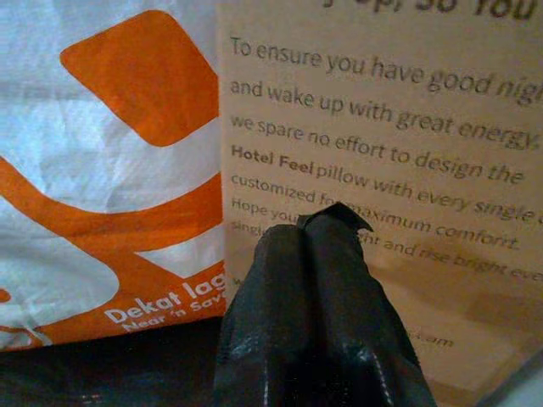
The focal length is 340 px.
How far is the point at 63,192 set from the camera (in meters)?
0.187

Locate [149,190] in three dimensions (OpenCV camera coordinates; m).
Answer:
(-0.069, -0.005, 0.193)

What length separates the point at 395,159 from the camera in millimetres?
127

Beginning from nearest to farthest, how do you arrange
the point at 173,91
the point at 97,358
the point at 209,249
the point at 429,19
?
1. the point at 429,19
2. the point at 173,91
3. the point at 209,249
4. the point at 97,358

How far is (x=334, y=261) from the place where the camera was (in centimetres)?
7.2

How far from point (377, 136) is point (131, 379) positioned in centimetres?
28.2

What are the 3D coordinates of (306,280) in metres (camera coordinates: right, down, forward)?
(0.007, 0.016, 0.070)

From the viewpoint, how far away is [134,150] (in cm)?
17.7

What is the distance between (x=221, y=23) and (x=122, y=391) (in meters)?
0.293

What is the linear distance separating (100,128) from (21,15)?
52 mm

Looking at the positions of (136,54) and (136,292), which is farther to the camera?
(136,292)

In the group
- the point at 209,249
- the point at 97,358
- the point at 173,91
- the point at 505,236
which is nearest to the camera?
the point at 505,236

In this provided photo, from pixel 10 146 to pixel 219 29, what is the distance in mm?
127

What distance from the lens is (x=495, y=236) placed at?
0.439 feet

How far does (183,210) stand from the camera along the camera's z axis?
0.682 feet

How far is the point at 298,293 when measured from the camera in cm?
6.4

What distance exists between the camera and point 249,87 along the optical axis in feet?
0.423

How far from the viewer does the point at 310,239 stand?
8.6cm

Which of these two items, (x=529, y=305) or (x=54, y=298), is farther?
(x=54, y=298)

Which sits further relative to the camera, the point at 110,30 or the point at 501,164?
the point at 110,30

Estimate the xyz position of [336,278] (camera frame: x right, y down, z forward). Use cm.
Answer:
(1.3, 1.6, 6.7)

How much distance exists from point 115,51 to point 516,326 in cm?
22.0

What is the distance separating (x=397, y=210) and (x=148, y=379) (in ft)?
0.838
